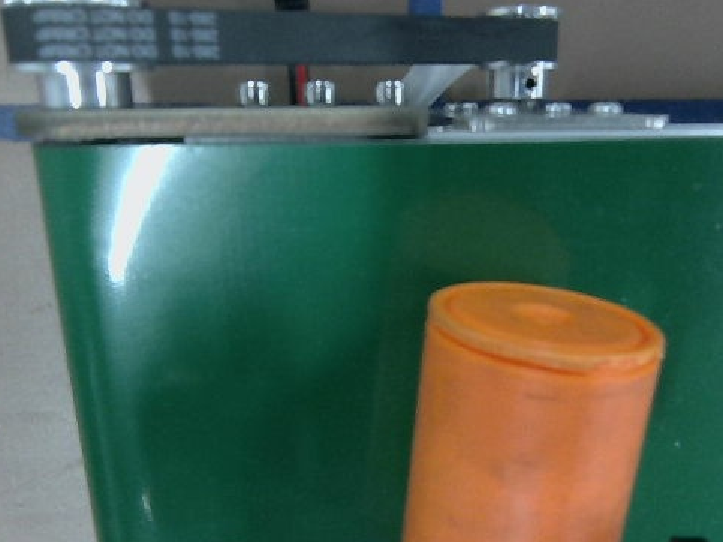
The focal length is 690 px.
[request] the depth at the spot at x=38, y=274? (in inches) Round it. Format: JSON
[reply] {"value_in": 9}
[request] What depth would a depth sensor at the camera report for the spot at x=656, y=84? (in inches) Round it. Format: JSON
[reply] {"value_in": 9}
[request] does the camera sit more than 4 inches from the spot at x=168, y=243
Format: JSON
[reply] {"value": true}
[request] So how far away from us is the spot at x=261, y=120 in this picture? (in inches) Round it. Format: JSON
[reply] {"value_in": 6}
